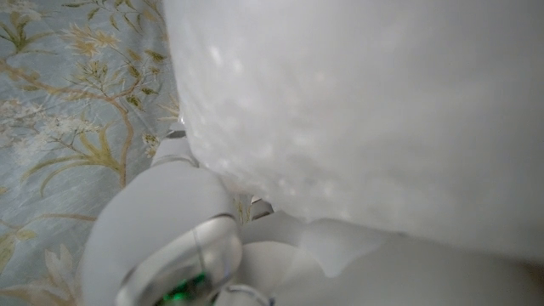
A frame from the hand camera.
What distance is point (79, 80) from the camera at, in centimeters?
40.2

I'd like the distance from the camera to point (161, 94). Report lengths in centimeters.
49.4

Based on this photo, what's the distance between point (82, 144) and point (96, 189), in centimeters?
8.9

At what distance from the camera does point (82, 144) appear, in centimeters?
35.3

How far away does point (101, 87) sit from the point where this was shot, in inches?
16.4

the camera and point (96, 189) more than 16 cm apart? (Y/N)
Y

